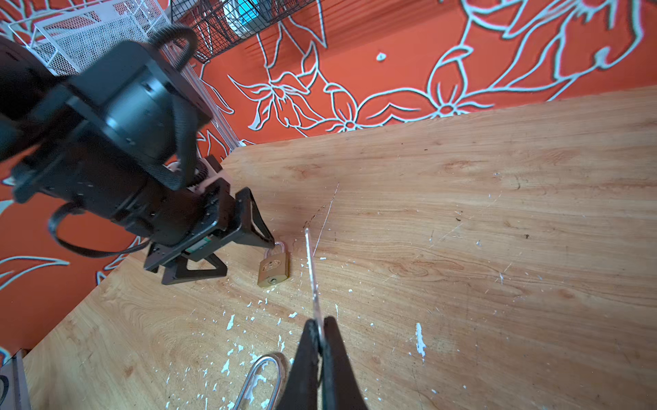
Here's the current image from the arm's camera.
Point (462, 219): less than 100 millimetres from camera?
[a] No
[b] Yes
[a] No

Range to point (570, 239)?
[a] 237 millimetres
[b] 162 millimetres
[a] 237 millimetres

Compute the norm of the vector from point (572, 336) to point (570, 239).
[a] 96 millimetres
[b] 288 millimetres
[c] 200 millimetres
[d] 138 millimetres
[a] 96 millimetres

At what distance from the camera does point (114, 135) appear?
[a] 372 millimetres
[b] 157 millimetres
[c] 242 millimetres
[b] 157 millimetres

Distance of point (317, 338) from the lens?
[a] 80 millimetres
[b] 53 millimetres
[c] 36 millimetres
[d] 24 millimetres
[a] 80 millimetres

distance from camera to point (91, 345)?
[a] 100 millimetres
[b] 49 millimetres
[c] 422 millimetres
[d] 206 millimetres
[c] 422 millimetres

Determine whether point (572, 336) is positioned at a distance of less than 90 millimetres from the camera.
[a] No
[b] Yes
[a] No

Point (576, 24) to point (462, 219), how far?
[a] 329 millimetres
[b] 228 millimetres
[a] 329 millimetres

